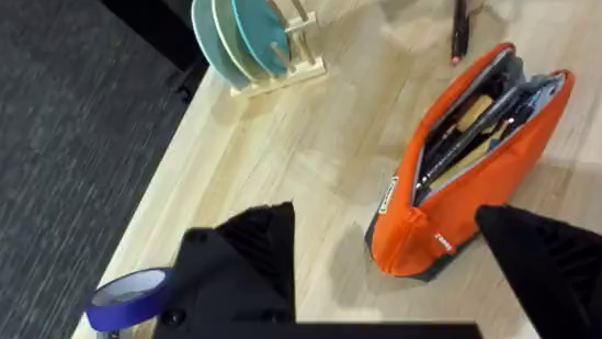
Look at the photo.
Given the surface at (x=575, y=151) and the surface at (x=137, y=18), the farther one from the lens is the surface at (x=137, y=18).
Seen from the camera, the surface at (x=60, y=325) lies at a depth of 1.60 metres.
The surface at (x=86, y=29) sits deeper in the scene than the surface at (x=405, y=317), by 1.70 metres.
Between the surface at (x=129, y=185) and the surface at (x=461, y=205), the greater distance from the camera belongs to the surface at (x=129, y=185).
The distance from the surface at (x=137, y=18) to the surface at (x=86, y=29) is 0.97 metres.
